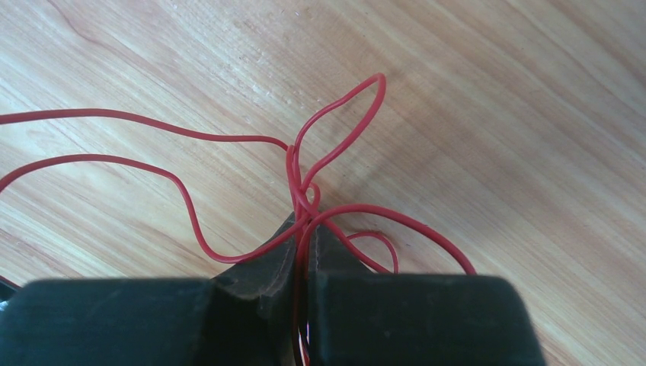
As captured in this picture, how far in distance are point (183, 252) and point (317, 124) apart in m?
0.118

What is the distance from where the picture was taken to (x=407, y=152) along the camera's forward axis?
0.404 feet

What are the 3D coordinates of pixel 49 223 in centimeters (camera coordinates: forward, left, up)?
(20.7, 17.3, -2.7)

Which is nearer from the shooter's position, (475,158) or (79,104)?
(475,158)

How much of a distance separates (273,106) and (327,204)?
4.8cm

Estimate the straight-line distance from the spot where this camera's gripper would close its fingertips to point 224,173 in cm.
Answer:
4.4

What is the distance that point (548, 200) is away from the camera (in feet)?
0.392

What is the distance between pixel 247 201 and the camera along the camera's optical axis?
0.512 feet

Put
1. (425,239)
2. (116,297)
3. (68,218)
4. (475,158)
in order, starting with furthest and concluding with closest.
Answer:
(68,218)
(425,239)
(475,158)
(116,297)

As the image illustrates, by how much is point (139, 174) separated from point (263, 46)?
9.7 centimetres

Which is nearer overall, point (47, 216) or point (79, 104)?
point (79, 104)

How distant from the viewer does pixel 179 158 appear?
15.2 cm

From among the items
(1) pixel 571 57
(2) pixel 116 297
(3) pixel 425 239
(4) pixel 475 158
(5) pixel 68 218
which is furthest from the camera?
(5) pixel 68 218

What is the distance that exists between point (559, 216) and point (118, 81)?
0.186m

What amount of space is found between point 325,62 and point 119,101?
96 millimetres

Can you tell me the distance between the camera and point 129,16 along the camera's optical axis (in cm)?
12.2

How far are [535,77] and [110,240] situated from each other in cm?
23.1

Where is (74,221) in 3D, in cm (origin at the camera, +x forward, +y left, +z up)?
(20.0, 15.1, -2.5)

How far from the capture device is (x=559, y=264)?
0.132m

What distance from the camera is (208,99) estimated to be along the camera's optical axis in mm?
132

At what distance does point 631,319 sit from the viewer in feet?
0.452

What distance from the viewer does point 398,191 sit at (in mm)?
133

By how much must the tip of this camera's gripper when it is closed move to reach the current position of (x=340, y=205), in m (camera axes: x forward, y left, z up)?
(-0.005, -0.015, 0.007)

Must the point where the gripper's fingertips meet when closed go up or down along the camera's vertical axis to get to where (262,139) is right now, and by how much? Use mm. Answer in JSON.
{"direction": "up", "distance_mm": 35}

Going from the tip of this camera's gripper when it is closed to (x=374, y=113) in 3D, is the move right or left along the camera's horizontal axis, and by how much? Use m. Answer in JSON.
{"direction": "right", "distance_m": 0.026}

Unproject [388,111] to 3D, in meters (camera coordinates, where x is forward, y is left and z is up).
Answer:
(0.117, -0.025, 0.025)
